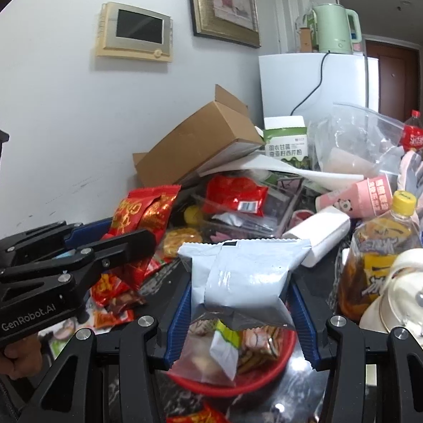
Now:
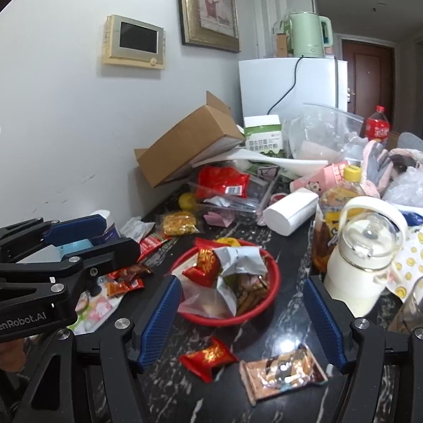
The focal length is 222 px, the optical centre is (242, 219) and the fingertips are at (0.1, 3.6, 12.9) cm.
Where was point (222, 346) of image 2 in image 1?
[215, 413]
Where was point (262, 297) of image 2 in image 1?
[270, 360]
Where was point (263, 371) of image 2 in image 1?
out of view
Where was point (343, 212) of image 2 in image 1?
[392, 269]
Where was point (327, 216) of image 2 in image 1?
[366, 258]
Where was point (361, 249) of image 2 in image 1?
[412, 325]
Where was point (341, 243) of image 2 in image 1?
[385, 306]
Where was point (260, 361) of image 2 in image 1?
out of view
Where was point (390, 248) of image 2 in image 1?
out of view
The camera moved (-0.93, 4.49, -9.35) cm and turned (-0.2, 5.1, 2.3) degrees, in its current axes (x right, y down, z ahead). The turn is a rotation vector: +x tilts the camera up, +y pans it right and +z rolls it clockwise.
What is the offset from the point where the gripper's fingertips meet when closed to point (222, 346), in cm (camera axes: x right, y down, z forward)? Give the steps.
In image 1: (215, 413)
Lens distortion: too large to triangulate
Estimated depth ≈ 26.7 cm
Right of the camera ≈ -2.8 cm
Down from the camera ≈ 17.3 cm
From the fingertips = (right, down, depth) - fingertips = (-2.8, 17.3, 26.7) - (0.1, 3.6, 12.9) = (-2.9, 13.7, 13.8) cm
Between the fingers? no
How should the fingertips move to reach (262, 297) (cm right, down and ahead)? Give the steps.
In image 1: (270, 360)
Lens distortion: too large to triangulate
Estimated depth ≈ 32.1 cm
Right of the camera ≈ 3.0 cm
Down from the camera ≈ 11.7 cm
From the fingertips = (right, down, depth) - fingertips = (3.0, 11.7, 32.1) - (0.1, 3.6, 12.9) = (2.9, 8.1, 19.2) cm
Between the fingers? no
